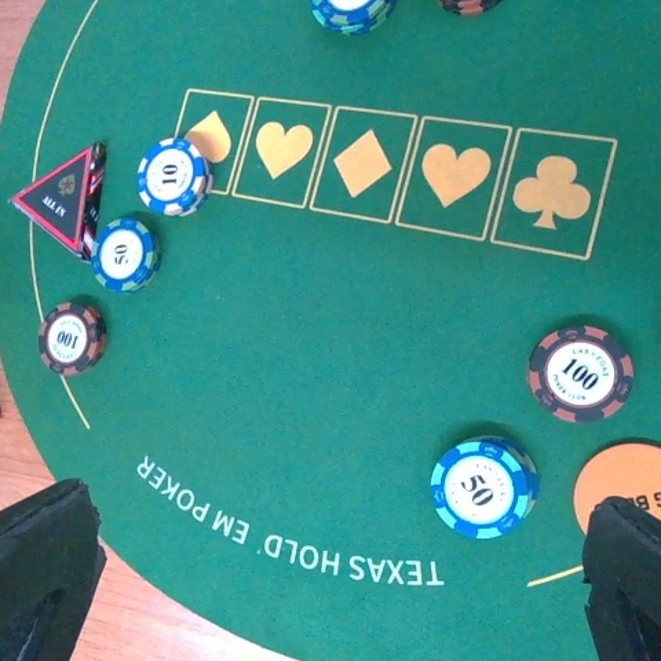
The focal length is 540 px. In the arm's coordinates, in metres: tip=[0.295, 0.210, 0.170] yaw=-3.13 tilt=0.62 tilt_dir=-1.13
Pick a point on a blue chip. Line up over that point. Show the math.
Blue chip: at (481, 489)
Going straight down, the gripper lands at: (445, 441)
Error right in the picture: about 0.016 m
Error up in the picture: about -0.018 m
Picture right, in the arm's axes = (cos(yaw), sin(yaw)) = (cos(-3.13), sin(-3.13)) = (-1.000, -0.012)
Picture up, in the arm's axes = (-sin(yaw), cos(yaw)) = (0.012, -1.000)
Move = error right * picture right + error up * picture up = 0.016 * (-1.000, -0.012) + (-0.018) * (0.012, -1.000) = (-0.016, 0.018) m
Target = tip + move = (0.295, 0.210) + (-0.016, 0.018) = (0.279, 0.228) m
Length of the move = sqrt((-0.016)^2 + 0.018^2) = 0.024 m
Lined up before the move (within 0.02 m)? 0.024 >= 0.02, so no
